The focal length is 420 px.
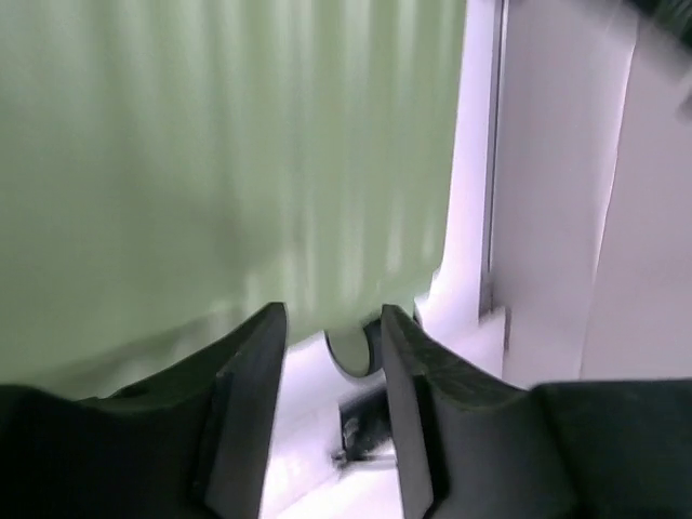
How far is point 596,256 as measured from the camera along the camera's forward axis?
655 millimetres

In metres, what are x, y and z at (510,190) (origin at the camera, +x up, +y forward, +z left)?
(0.128, 0.721, -0.277)

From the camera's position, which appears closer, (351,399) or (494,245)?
(351,399)

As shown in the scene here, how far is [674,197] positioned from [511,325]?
34.0 cm

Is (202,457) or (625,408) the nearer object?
(625,408)

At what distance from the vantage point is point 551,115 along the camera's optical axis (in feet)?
2.104

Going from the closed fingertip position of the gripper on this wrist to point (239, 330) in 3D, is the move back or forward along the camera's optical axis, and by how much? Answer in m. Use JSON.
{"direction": "back", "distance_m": 0.034}

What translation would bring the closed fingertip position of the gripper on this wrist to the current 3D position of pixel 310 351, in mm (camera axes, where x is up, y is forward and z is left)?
(-85, 348, 39)

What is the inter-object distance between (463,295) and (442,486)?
65.9cm

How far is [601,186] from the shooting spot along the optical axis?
24.48 inches

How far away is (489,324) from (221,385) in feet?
2.431

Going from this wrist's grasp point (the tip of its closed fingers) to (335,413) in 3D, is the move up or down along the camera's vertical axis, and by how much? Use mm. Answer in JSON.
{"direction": "down", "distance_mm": 175}

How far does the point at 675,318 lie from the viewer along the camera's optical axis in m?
0.596

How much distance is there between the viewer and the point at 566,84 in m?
0.615

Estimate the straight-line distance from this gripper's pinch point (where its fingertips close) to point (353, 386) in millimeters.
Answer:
432

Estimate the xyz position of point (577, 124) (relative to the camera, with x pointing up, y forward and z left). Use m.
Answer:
(0.208, 0.620, -0.339)

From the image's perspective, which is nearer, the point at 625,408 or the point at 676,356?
the point at 625,408

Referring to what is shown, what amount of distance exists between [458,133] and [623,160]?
0.235 m

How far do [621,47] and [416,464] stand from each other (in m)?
0.677

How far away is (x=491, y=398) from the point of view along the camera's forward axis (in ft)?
0.226

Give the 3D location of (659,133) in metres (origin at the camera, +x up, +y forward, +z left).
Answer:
(0.174, 0.553, -0.409)

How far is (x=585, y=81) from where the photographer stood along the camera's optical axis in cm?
59.7

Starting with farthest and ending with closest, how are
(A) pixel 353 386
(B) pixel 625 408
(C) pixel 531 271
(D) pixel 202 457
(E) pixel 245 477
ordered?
(C) pixel 531 271
(A) pixel 353 386
(E) pixel 245 477
(D) pixel 202 457
(B) pixel 625 408

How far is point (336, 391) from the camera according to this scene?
54.1 cm

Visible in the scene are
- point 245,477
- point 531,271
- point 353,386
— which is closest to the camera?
point 245,477

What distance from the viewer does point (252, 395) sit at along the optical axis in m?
0.102

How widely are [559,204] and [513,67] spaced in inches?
9.00
